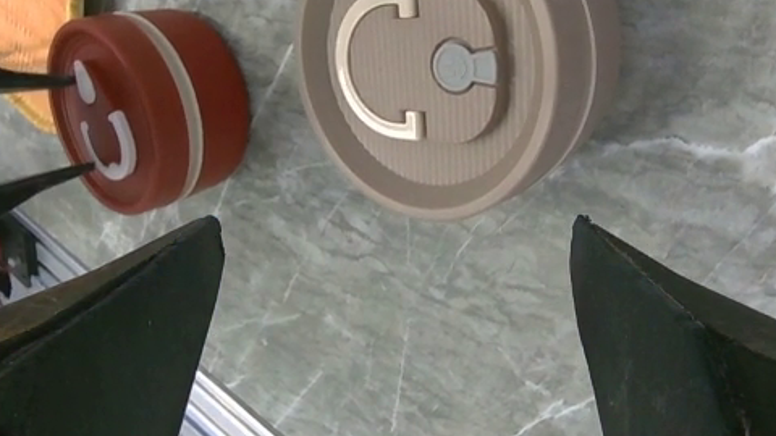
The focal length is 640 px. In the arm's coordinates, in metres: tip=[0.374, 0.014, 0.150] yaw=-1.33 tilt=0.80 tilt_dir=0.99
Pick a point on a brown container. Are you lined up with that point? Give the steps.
Brown container: pixel (160, 94)
Spot straight below the gripper: (531, 154)
Error right in the picture ≈ -0.217 m
Error up in the picture ≈ -0.010 m, ignoring height (the point only appears above the landing spot because of the viewpoint)
Picture right, in the arm's axes = (cos(yaw), sin(yaw)) = (cos(-1.33), sin(-1.33)) = (0.238, -0.971)
Picture up, in the arm's axes = (-sin(yaw), cos(yaw)) = (0.971, 0.238)
Move = error right × picture right + error up × picture up = -0.217 × (0.238, -0.971) + (-0.010) × (0.971, 0.238) = (-0.061, 0.208) m
Target = tip + move = (0.374, 0.014) + (-0.061, 0.208) = (0.313, 0.222) m
Length of the move = √((-0.061)² + 0.208²) = 0.217 m
Lined up (within 0.02 m)? 0.217 ≥ 0.02, so no
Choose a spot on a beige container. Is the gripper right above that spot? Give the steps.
Beige container: pixel (461, 39)
Spot straight below the gripper: (531, 154)
Error right in the picture ≈ -0.027 m
Error up in the picture ≈ 0.034 m
Picture right, in the arm's axes = (cos(yaw), sin(yaw)) = (cos(-1.33), sin(-1.33)) = (0.238, -0.971)
Picture up, in the arm's axes = (-sin(yaw), cos(yaw)) = (0.971, 0.238)
Move = error right × picture right + error up × picture up = -0.027 × (0.238, -0.971) + 0.034 × (0.971, 0.238) = (0.027, 0.034) m
Target = tip + move = (0.374, 0.014) + (0.027, 0.034) = (0.401, 0.048) m
Length of the move = √(0.027² + 0.034²) = 0.043 m
Lined up (within 0.02 m)? 0.043 ≥ 0.02, so no
